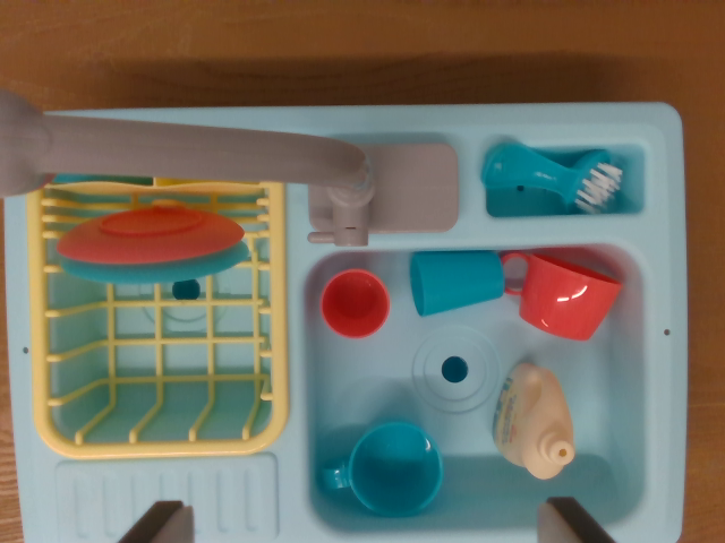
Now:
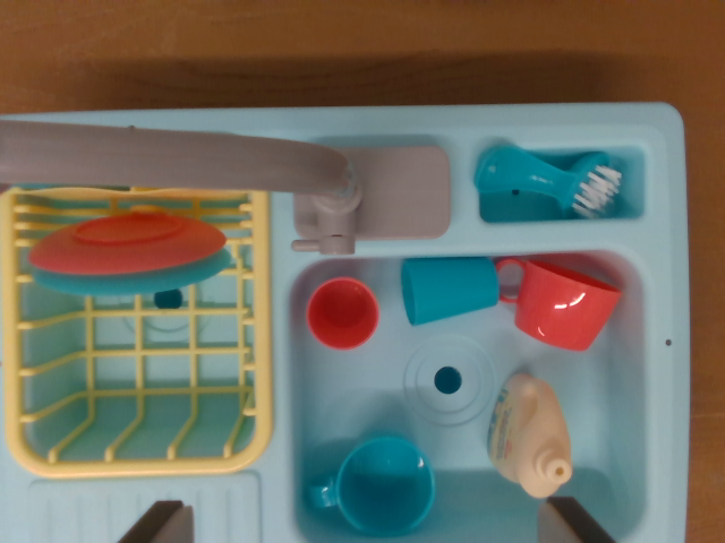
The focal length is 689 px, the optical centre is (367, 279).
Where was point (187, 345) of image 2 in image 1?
[205, 334]
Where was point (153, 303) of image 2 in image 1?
[172, 294]
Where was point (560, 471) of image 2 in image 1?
[563, 452]
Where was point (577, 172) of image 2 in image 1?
[579, 169]
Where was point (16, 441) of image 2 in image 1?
[44, 424]
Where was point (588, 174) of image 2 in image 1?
[590, 171]
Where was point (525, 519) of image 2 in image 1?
[528, 502]
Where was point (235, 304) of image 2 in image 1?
[250, 296]
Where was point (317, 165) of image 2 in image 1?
[338, 160]
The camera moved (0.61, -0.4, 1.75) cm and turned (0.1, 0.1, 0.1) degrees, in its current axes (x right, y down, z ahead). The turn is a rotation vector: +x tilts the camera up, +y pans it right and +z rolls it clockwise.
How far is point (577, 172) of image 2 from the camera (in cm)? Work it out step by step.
Match in image 1: (579, 169)
Lens distortion: small
Without the rotation = (579, 169) rotated by (-0.1, -0.1, -0.1) degrees = (577, 170)
Parallax in y = 170 - 172 = -2 px, too small to triangulate
Depth ≈ 38.5 cm
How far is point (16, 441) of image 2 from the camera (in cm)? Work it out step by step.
Match in image 1: (44, 424)
Lens distortion: small
Without the rotation = (44, 424) rotated by (-0.1, -0.1, -0.1) degrees = (43, 426)
Parallax in x = 43 - 16 = 27 px
Pixels from centre = 43 - 367 = -324 px
Depth = (focal length · move right - pixels from centre · move ahead) / parallax = (689 · 0.61 - (-324) · 1.75) / 27 = (420.29 - (-567)) / 27 = 987.29 / 27 = 36.6 cm
